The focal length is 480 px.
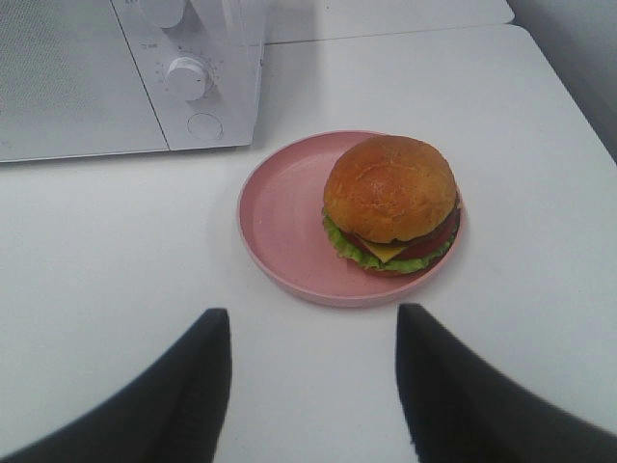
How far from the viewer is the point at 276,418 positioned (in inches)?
13.61

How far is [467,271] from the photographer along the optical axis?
16.39 inches

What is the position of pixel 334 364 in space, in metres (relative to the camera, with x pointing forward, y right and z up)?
(0.369, 0.019, -0.115)

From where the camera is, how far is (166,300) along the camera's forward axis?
16.61 inches

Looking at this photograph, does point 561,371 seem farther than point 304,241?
No

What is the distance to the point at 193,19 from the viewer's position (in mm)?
423

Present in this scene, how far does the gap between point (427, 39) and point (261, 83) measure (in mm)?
246

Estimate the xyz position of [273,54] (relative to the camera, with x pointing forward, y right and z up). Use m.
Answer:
(0.694, -0.051, 0.229)

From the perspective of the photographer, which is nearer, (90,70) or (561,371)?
(561,371)

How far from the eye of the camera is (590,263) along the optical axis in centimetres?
41.1

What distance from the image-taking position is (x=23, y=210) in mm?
513

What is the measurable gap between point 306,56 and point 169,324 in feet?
1.432

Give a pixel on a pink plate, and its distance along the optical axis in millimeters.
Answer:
(279,218), 465 millimeters

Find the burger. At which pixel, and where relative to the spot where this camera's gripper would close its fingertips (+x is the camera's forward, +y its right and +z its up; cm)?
[391, 202], offset (23.5, 6.1, 4.0)

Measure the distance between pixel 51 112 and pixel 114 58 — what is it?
0.100 metres

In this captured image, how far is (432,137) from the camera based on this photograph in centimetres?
54.0

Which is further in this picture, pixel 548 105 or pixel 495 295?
pixel 548 105

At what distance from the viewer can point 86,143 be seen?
523 mm

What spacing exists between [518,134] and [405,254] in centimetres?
24.2
